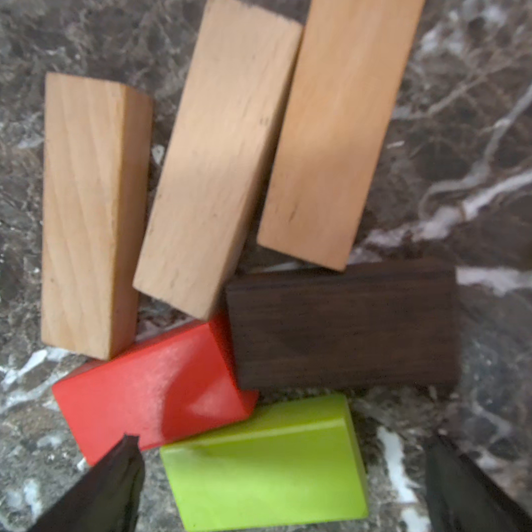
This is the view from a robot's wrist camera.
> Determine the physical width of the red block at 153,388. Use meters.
approximately 0.031 meters
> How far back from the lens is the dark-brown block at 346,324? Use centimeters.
approximately 8.9 centimeters
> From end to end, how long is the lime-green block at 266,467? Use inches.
approximately 2.4 inches
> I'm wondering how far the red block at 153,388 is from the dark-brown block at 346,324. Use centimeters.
approximately 6.1 centimeters
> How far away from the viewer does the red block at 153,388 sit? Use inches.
approximately 4.0 inches
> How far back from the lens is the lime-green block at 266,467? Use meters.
approximately 0.100 meters
